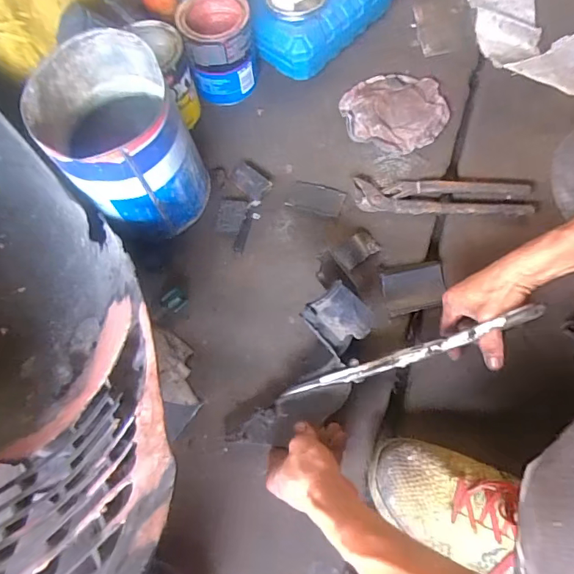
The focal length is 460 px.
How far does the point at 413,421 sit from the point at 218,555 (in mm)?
261

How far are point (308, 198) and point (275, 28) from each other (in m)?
0.26

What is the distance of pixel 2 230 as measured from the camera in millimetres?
636

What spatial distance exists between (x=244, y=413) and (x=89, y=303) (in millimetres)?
224

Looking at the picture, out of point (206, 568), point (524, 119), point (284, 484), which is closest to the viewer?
point (284, 484)

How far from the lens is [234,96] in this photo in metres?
0.70

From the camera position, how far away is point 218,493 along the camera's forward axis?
0.51 meters

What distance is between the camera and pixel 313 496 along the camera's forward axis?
39.5cm

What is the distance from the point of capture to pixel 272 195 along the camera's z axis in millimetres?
644

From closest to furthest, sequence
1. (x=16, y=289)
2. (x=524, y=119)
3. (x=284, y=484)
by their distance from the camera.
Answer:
(x=284, y=484)
(x=16, y=289)
(x=524, y=119)

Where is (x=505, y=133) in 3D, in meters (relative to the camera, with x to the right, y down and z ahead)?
(0.322, -0.226, 0.671)

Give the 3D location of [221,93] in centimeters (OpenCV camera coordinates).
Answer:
(-10.0, -29.4, 69.2)

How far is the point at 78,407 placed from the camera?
45.2cm

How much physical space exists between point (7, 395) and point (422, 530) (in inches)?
18.68

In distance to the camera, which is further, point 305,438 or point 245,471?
point 245,471

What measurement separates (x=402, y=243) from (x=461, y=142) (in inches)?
7.57

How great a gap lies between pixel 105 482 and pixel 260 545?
245 millimetres

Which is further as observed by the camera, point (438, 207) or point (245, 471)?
point (438, 207)

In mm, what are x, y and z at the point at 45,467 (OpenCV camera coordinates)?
(-222, 166, 418)

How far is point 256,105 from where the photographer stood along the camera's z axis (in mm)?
702

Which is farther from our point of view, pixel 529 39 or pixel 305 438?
pixel 529 39

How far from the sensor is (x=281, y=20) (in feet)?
2.19

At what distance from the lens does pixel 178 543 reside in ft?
1.60
